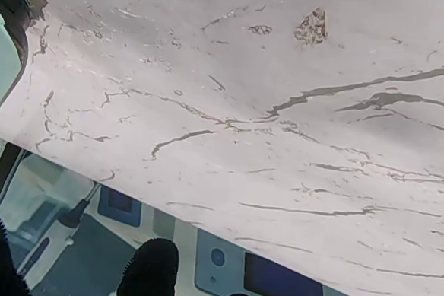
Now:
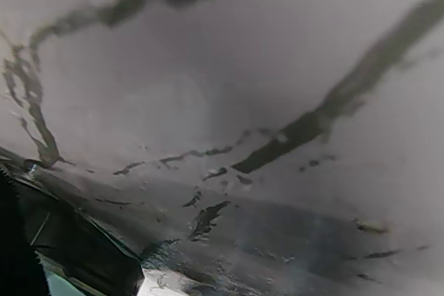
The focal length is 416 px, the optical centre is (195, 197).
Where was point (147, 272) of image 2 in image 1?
[32, 24]
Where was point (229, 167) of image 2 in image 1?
out of view
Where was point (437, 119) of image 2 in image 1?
out of view
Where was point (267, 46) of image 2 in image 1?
out of view
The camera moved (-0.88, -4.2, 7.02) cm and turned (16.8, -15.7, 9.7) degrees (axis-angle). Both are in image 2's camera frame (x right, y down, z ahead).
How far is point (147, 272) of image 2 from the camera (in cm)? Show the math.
Match in image 1: (32, 24)
Lens distortion: small
Without the rotation = (32, 24) rotated by (-16.8, 15.7, -9.7) degrees = (146, 178)
Disparity in y = 178 − 272 = -94 px
Pixels from centre = 178 − 197 = -19 px
Depth = (focal length × move down − pixels from centre × move ahead) / disparity = (416 × (-4.2) − (-19) × 7.02) / (-94) = (-1747.2 − (-133.38)) / (-94) = -1613.82 / (-94) = 17.2 cm
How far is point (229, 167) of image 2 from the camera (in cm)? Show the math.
Match in image 1: out of view, so can't triangulate
Estimated depth ≈ 6.5 cm
